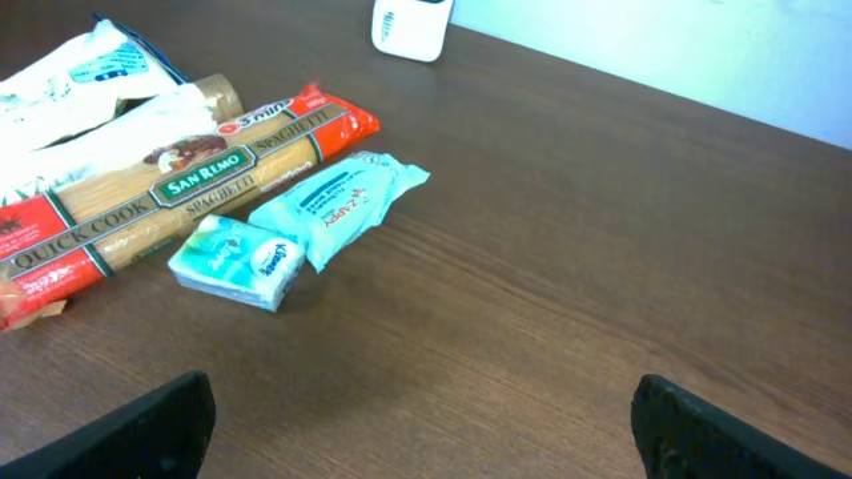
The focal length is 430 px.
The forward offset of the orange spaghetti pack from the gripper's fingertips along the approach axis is 19.1 centimetres.
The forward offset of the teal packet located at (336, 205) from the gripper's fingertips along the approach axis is 23.3 centimetres.
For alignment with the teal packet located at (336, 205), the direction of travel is left.
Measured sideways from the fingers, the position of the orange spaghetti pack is 22.9 centimetres left.
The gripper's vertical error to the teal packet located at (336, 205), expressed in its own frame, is 4.2 centimetres down.
